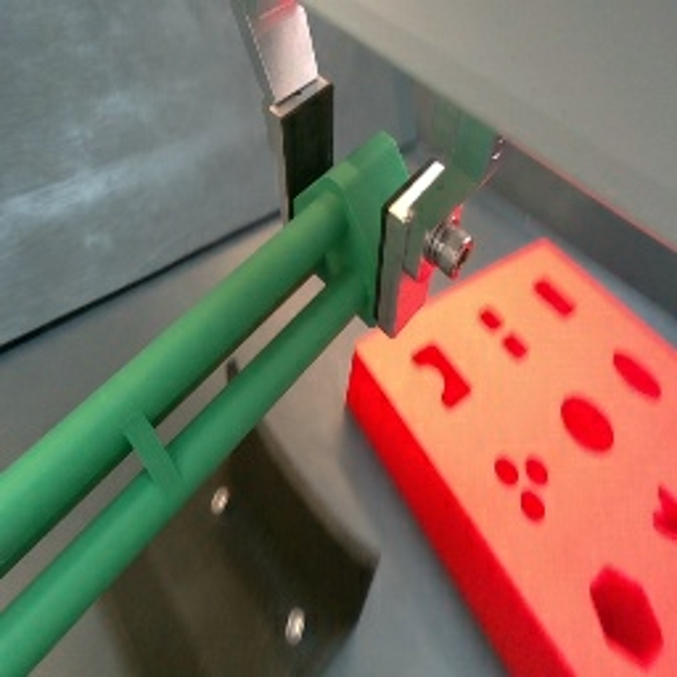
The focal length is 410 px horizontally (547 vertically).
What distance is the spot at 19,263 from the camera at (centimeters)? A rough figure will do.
33cm.

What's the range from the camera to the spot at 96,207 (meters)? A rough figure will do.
0.36m.

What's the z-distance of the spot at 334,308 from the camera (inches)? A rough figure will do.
5in.

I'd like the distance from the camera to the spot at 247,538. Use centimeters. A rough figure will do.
26cm.

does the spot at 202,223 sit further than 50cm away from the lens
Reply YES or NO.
NO.

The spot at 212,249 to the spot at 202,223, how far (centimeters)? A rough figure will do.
2cm.

